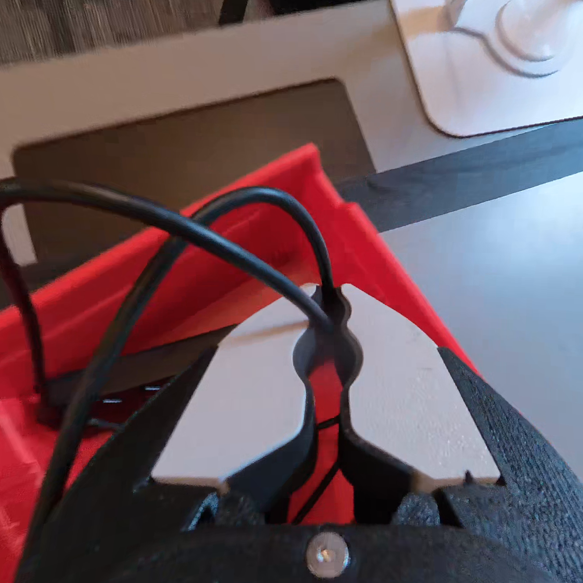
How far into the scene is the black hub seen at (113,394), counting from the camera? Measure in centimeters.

20.5

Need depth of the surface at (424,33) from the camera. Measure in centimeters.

30.6

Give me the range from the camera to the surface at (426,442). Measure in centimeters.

6.6

